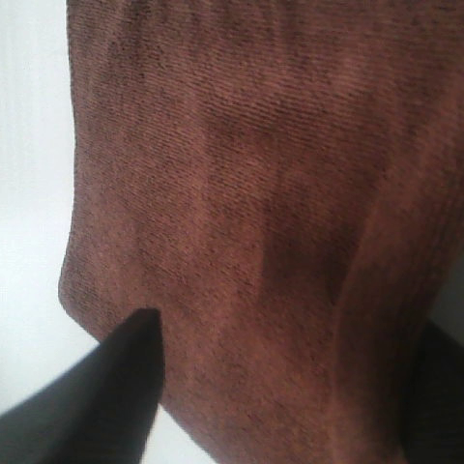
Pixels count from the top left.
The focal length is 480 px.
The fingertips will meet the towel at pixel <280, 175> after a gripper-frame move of 0.1 in right, 1.5 in up and 0.5 in forward.
